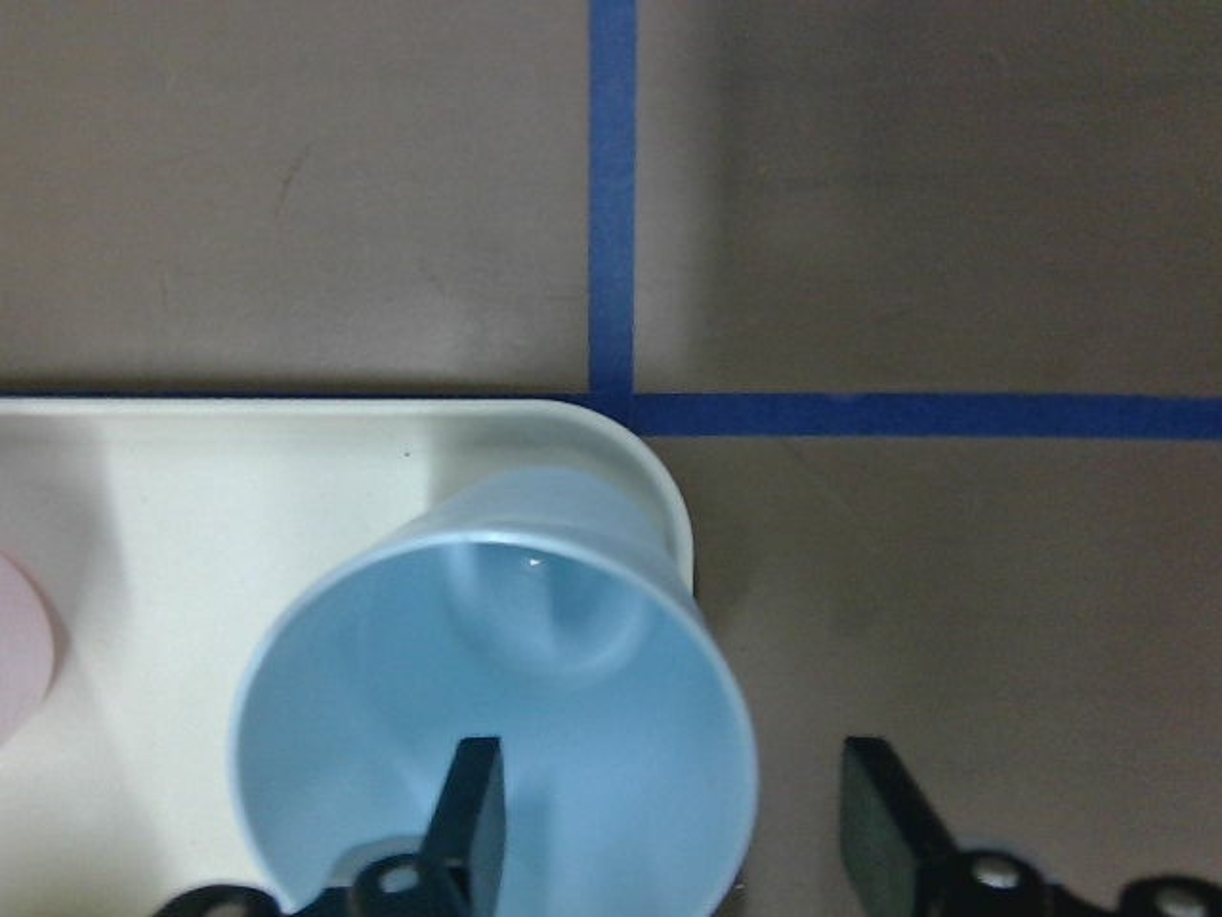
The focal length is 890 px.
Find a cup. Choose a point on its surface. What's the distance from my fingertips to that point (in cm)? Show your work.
Where the fingertips would meet: at (684, 779), depth ≈ 16.0 cm
Cup: at (527, 616), depth ≈ 21.1 cm
Forward = object depth - fingertip depth = 21.1 - 16.0 = 5.1 cm
Right of the fingertips ≈ -3.3 cm
Down from the fingertips ≈ -2.1 cm
Straight-line distance = √(forward² + right² + down²) = √(5.1² + (-3.3)² + (-2.1)²) = 6.4 cm
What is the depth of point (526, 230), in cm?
19.3
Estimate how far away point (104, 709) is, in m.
0.220
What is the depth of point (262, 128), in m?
0.189
